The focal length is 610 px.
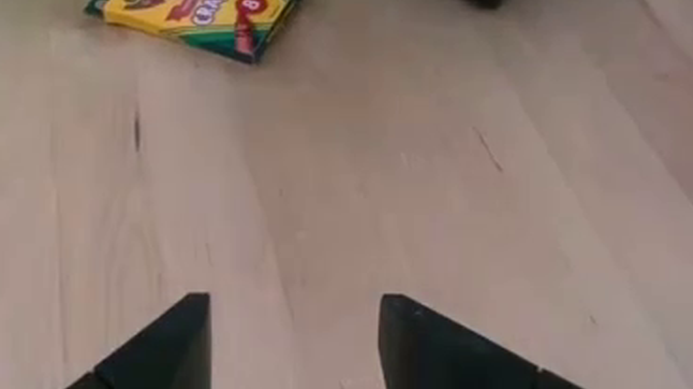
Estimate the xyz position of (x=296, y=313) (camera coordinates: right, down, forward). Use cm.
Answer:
(-2.1, 4.9, 25.1)

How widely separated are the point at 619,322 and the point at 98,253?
220 millimetres

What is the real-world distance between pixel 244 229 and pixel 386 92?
0.108 metres

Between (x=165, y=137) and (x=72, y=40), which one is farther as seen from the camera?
(x=72, y=40)

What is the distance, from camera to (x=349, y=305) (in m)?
0.256

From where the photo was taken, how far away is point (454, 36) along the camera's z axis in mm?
350

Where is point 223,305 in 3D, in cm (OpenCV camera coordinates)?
(-5.2, 4.7, 25.1)

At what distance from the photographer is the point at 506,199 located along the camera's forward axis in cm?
29.2

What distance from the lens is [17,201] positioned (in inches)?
10.62

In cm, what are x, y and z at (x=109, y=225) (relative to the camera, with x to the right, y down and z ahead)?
(-10.9, 1.4, 26.7)

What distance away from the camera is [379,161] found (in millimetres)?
298

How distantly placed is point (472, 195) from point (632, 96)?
106mm

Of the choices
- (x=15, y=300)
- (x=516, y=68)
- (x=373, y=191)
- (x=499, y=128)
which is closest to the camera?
(x=15, y=300)

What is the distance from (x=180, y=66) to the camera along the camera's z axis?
32.4cm

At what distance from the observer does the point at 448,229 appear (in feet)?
0.920

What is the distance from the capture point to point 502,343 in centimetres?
25.3

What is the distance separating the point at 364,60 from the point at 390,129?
4.9cm

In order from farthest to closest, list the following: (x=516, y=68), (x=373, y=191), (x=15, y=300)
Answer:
(x=516, y=68)
(x=373, y=191)
(x=15, y=300)

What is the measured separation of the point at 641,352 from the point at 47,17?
1.133 ft

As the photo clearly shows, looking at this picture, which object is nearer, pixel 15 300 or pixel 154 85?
pixel 15 300

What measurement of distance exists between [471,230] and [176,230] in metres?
0.131

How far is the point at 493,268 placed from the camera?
0.271m

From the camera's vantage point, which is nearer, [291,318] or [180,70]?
[291,318]
